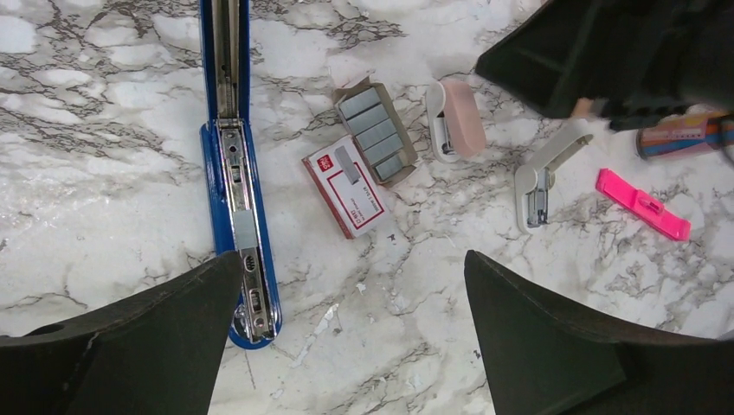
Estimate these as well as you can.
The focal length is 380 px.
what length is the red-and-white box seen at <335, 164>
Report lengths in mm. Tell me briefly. around 67 millimetres
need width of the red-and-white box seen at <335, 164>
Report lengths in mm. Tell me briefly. Maybe 38 millimetres.
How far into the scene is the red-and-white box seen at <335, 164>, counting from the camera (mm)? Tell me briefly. Roughly 268 millimetres.
